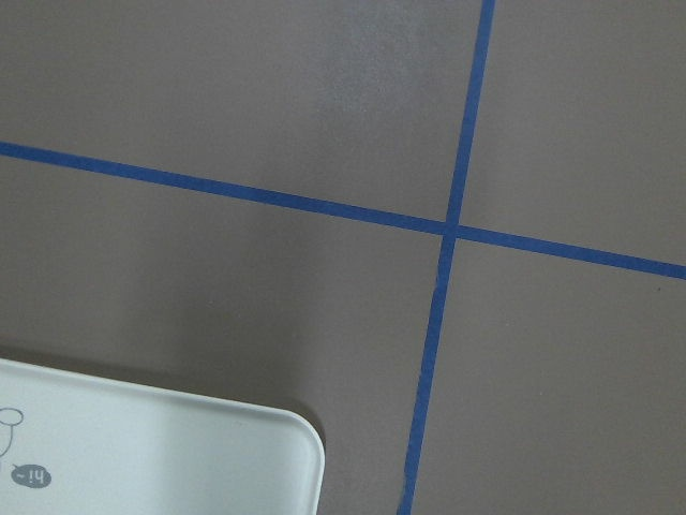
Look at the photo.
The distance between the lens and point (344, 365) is 36.3 cm.
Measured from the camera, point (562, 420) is 36.3 cm away.
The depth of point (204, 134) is 36.9 cm.
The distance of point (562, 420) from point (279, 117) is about 30.7 cm.
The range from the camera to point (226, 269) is 36.5 cm.
